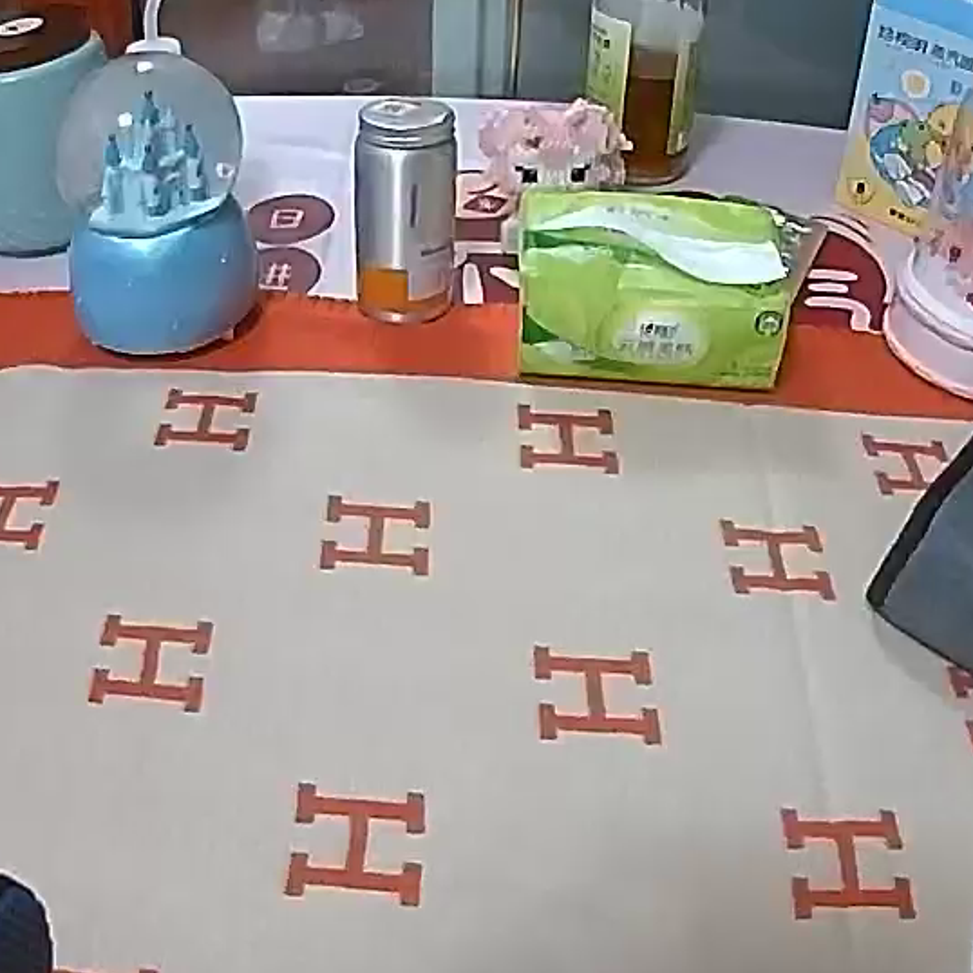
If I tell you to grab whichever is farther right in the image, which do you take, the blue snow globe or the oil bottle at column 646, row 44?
the oil bottle

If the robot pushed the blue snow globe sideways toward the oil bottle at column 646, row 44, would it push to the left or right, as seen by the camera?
right

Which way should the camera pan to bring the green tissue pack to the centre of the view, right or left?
right

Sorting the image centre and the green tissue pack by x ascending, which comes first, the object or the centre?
the centre

